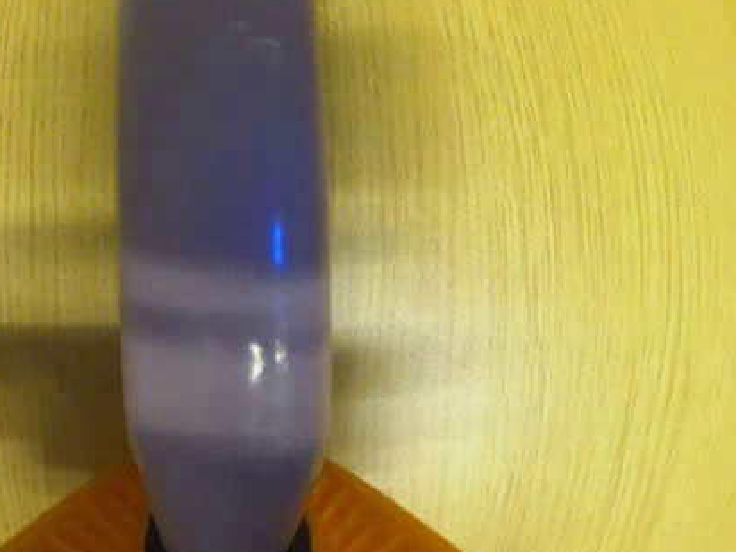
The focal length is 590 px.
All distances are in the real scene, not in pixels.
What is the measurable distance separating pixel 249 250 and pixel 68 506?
0.250ft

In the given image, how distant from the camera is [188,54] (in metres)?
0.083

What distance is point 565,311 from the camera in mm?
182

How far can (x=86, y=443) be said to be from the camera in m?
0.151

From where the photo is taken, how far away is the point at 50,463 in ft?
0.486

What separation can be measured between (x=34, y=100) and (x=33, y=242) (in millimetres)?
50

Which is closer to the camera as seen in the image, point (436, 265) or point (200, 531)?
point (200, 531)

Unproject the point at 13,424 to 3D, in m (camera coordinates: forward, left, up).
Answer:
(0.145, 0.105, -0.055)

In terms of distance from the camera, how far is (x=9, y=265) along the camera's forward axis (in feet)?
0.465

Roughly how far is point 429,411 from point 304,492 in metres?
0.080

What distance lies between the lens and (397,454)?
0.172 meters

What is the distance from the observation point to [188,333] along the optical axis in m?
0.088

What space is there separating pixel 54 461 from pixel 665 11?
0.297 metres

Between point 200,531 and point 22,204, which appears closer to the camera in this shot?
point 200,531

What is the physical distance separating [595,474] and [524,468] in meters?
0.034

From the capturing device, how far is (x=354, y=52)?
161mm

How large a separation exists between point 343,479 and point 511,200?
0.106m

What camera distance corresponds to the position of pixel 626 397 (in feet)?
0.628

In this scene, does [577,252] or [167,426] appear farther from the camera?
[577,252]

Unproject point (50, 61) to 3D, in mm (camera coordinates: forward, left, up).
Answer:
(141, 93, 74)

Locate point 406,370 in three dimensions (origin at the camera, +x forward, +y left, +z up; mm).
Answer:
(170, -12, -32)
